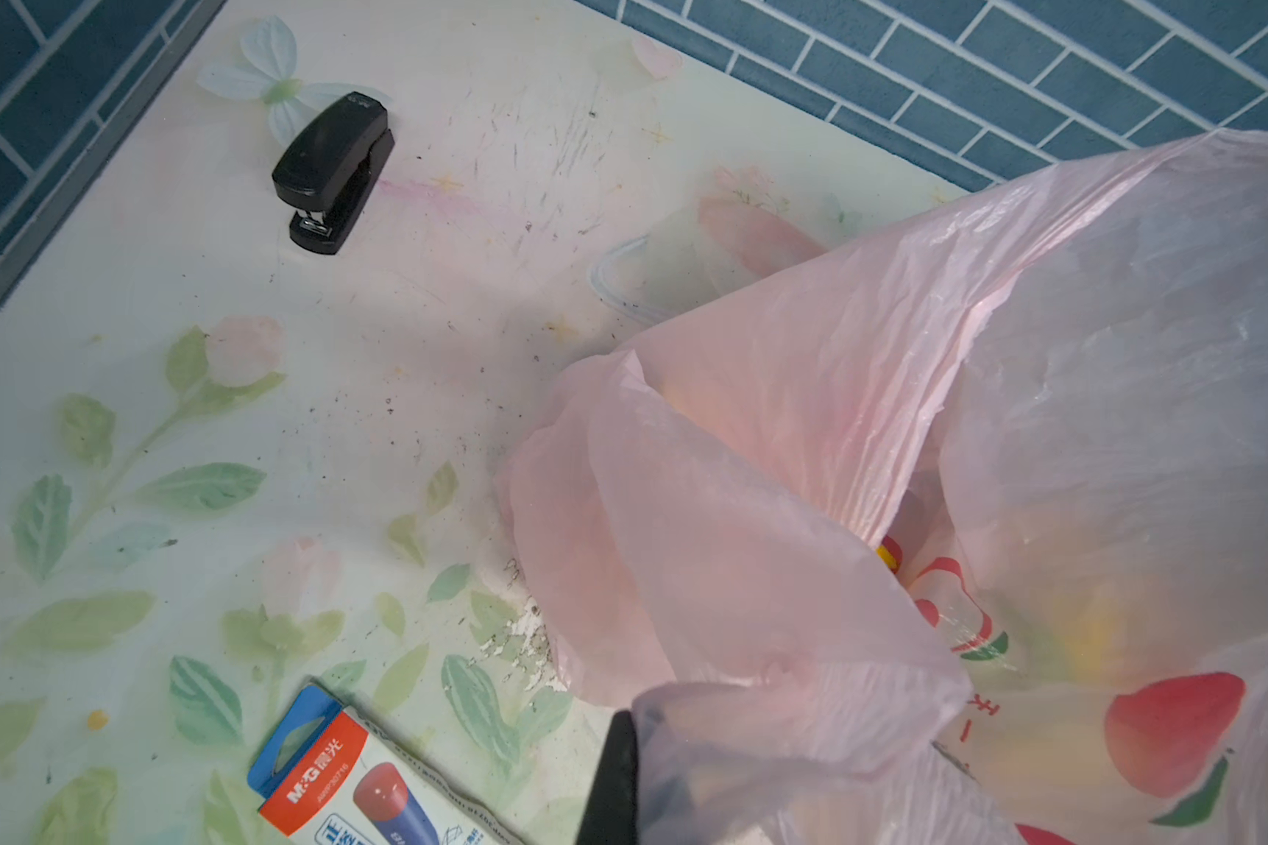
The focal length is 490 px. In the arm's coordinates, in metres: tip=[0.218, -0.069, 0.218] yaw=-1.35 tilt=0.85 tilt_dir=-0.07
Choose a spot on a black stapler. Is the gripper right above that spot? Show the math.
Black stapler: at (336, 156)
Spot straight below the gripper: (629, 732)
Offset right in the image ≈ -0.131 m
Offset up in the image ≈ 0.280 m
Image right, in the arm's axes = (cos(yaw), sin(yaw)) = (cos(-1.35), sin(-1.35)) = (0.219, -0.976)
Image up, in the arm's axes = (-sin(yaw), cos(yaw)) = (0.976, 0.219)
Move = offset right * image right + offset up * image up = -0.131 * (0.219, -0.976) + 0.280 * (0.976, 0.219) = (0.245, 0.189) m
Target = tip + move = (0.218, -0.069) + (0.245, 0.189) = (0.463, 0.120) m
Length of the move = sqrt(0.245^2 + 0.189^2) = 0.309 m
Lined up (within 0.02 m)? 0.309 >= 0.02, so no
